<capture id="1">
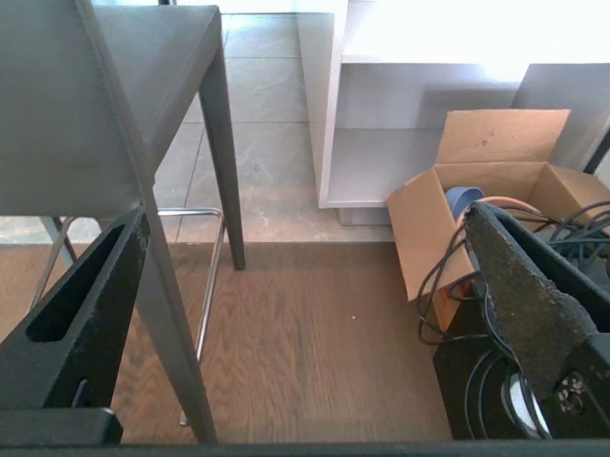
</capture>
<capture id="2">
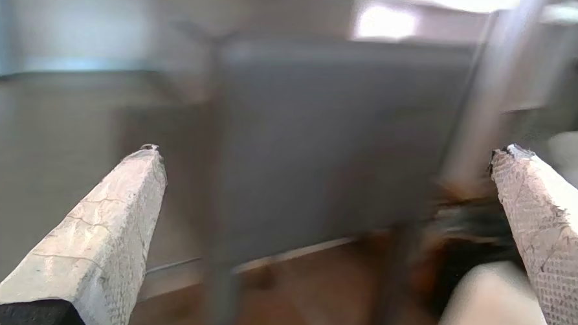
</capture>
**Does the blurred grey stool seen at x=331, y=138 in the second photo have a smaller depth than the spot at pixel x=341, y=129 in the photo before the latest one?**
Yes.

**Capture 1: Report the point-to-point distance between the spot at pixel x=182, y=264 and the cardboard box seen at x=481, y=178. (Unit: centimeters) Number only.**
67.2

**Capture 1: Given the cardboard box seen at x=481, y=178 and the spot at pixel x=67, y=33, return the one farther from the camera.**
cardboard box seen at x=481, y=178

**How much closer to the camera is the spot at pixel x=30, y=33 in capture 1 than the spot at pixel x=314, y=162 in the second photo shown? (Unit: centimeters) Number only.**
24.5

